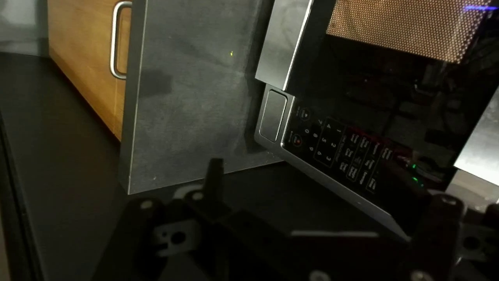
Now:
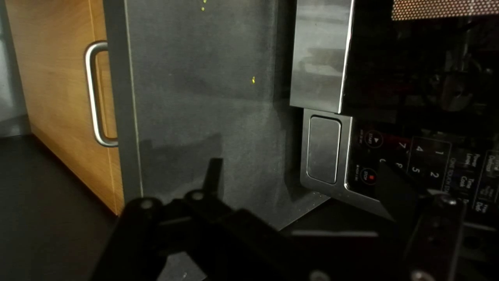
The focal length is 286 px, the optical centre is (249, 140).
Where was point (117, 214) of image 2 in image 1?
[114, 134]
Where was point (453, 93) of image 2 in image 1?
[351, 92]
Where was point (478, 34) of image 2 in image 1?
[370, 56]
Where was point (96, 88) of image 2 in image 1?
[117, 33]
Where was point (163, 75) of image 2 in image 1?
[165, 36]
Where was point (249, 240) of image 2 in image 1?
on the gripper
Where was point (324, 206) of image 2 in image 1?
[275, 166]
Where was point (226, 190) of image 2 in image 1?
[195, 128]
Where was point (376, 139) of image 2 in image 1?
[306, 115]
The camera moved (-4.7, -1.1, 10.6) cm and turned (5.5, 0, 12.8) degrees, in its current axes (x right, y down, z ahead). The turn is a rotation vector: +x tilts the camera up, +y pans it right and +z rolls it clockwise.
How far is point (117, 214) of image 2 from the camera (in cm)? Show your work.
Match in image 1: (114, 134)
Lens distortion: small
Corrected for the turn = (114, 134) rotated by (-5.5, 0, -12.8) degrees = (118, 192)
Disparity in y = 192 - 214 = -22 px
Pixels from centre = 192 - 140 = 52 px
Depth = (focal length · move down - pixels from centre · move ahead) / disparity = (286 · (-1.1) - 52 · 10.6) / (-22) = (-314.6 - 551.2) / (-22) = -865.8 / (-22) = 39.4 cm
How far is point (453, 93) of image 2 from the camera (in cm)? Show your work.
Match in image 1: (351, 92)
Lens distortion: small
Corrected for the turn = (351, 92) rotated by (-5.5, 0, -12.8) degrees = (340, 99)
Disparity in x = 340 - 453 = -113 px
Pixels from centre = 340 - 249 = 91 px
Depth = (focal length · move right - pixels from centre · move ahead) / disparity = (286 · (-4.7) - 91 · 10.6) / (-113) = (-1344.2 - 964.6) / (-113) = -2308.8 / (-113) = 20.4 cm
